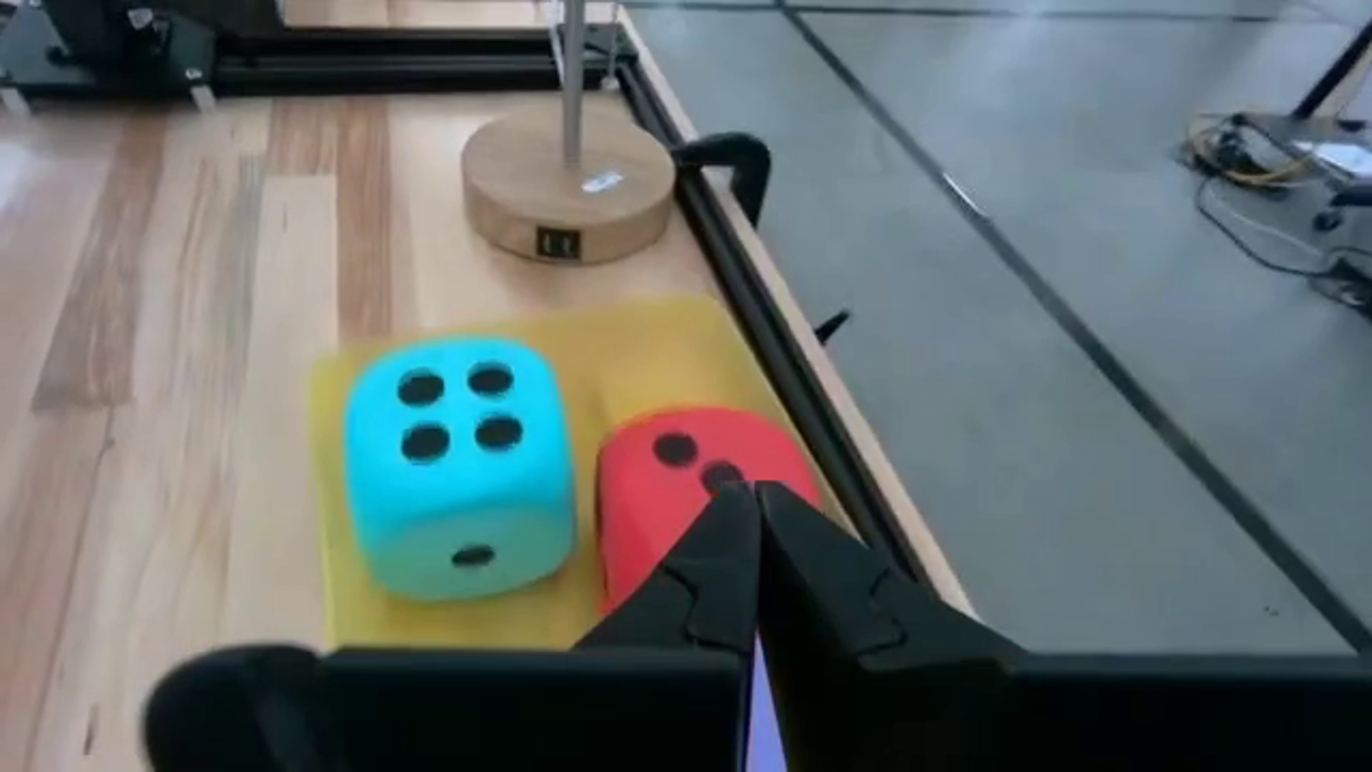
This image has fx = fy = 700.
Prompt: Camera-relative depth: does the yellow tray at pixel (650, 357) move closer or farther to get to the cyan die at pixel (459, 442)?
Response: closer

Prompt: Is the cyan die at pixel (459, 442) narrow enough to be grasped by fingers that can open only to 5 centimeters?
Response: no

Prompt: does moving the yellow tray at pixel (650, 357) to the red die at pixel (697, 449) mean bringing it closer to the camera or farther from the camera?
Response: closer

